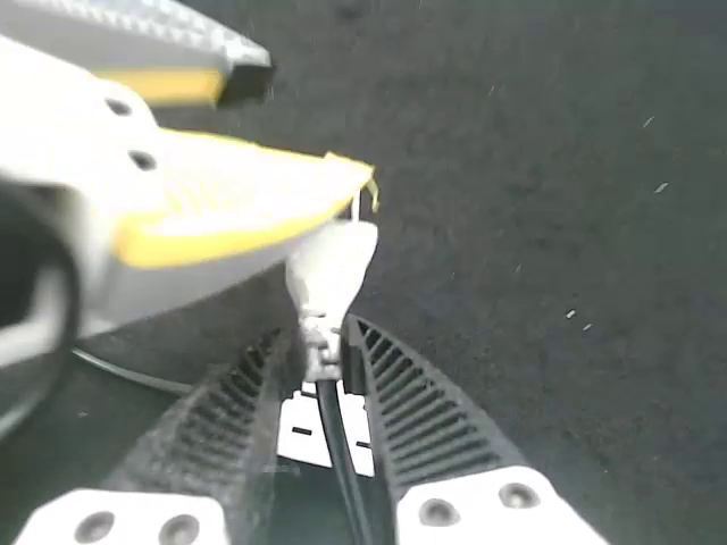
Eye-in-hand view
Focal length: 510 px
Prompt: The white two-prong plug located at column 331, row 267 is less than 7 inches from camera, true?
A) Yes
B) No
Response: A) Yes

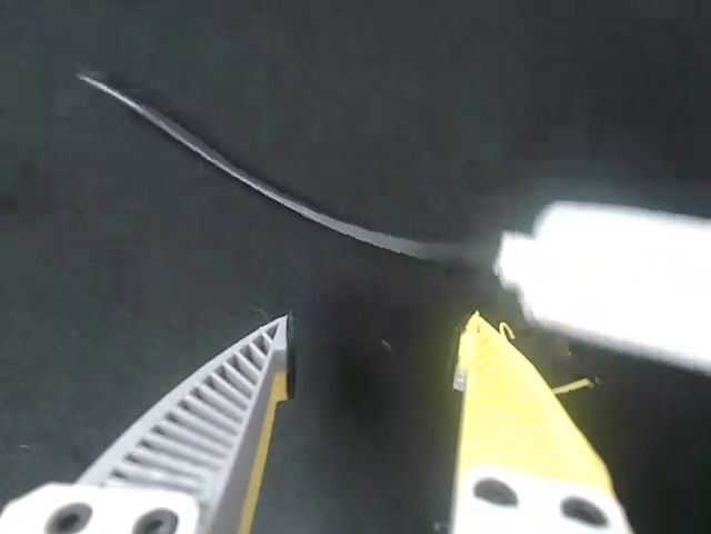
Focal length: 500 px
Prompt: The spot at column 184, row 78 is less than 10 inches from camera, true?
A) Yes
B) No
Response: A) Yes

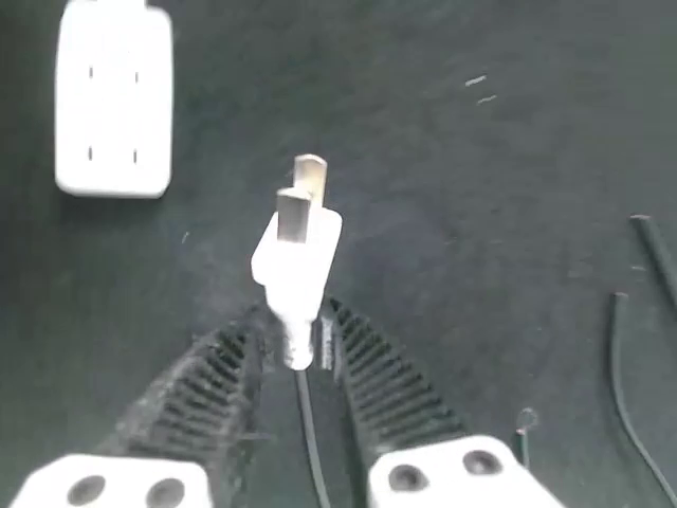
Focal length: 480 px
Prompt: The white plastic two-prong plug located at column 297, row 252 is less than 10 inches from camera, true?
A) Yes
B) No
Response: A) Yes

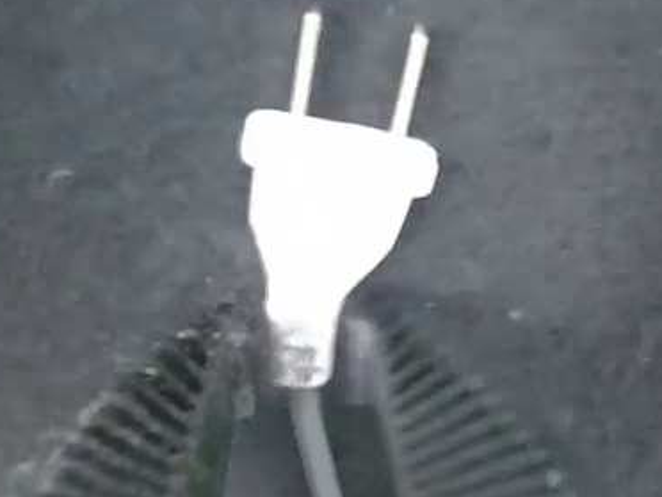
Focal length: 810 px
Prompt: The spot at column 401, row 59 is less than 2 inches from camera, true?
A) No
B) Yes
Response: A) No

